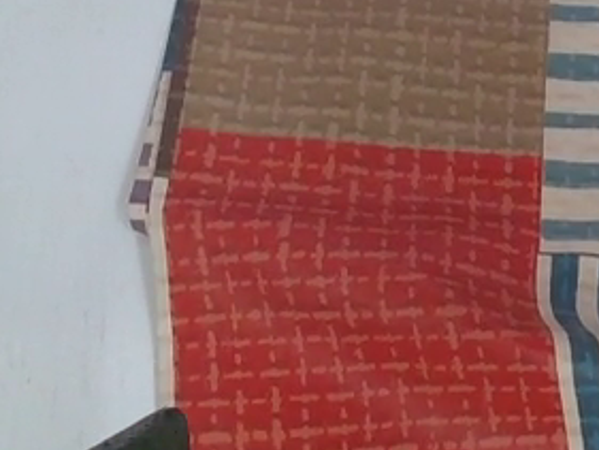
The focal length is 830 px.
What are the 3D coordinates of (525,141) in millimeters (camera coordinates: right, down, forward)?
(97, -36, 353)

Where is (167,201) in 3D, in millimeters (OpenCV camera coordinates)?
(-54, -9, 365)

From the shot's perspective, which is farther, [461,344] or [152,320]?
[152,320]

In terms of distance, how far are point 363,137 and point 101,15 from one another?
0.132 meters

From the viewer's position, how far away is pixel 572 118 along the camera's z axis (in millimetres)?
354

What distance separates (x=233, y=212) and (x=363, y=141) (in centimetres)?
6.3

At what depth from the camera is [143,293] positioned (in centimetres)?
35.4

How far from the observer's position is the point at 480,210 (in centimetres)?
34.6

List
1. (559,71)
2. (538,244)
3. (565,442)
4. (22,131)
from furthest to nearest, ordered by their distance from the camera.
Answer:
(22,131)
(559,71)
(538,244)
(565,442)

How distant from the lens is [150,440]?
0.433 feet

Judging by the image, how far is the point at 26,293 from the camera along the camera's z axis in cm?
36.2

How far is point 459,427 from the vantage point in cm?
31.8

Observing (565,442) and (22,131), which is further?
(22,131)

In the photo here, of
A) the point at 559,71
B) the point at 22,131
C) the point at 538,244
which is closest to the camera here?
the point at 538,244

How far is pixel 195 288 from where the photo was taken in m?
0.351

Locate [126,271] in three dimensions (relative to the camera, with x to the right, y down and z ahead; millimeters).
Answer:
(-70, 20, 359)

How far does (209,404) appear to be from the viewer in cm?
33.5

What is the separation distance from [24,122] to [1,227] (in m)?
0.048

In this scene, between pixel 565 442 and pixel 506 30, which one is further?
pixel 506 30

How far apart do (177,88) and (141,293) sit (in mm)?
92

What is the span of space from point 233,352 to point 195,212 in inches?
2.46

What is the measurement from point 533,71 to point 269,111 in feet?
0.382

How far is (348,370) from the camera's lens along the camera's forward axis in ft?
1.088
